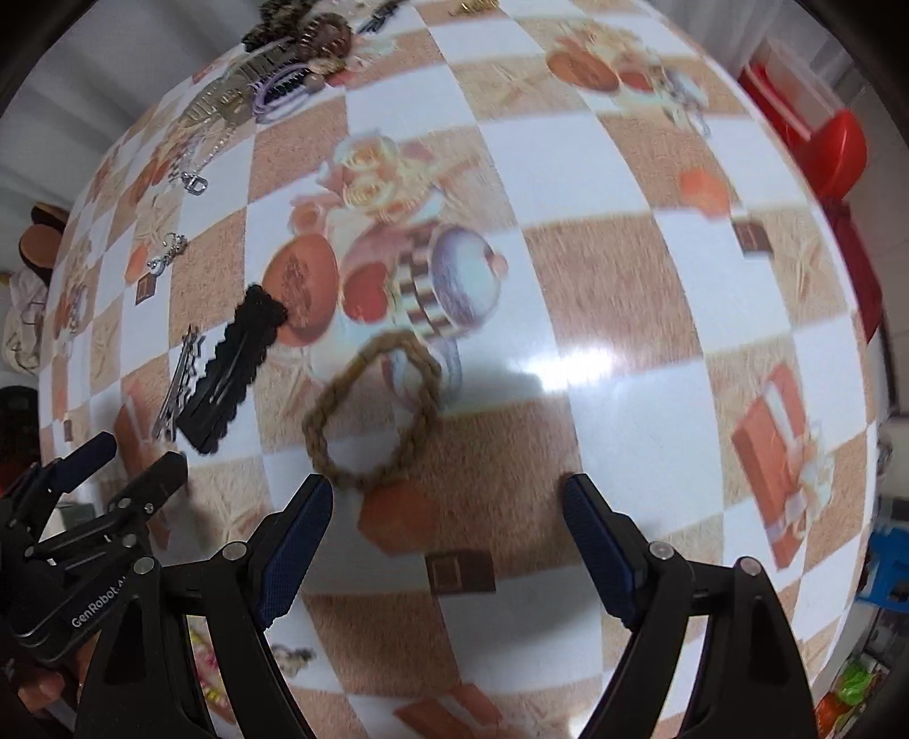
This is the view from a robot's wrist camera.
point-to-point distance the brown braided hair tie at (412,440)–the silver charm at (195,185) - 22 cm
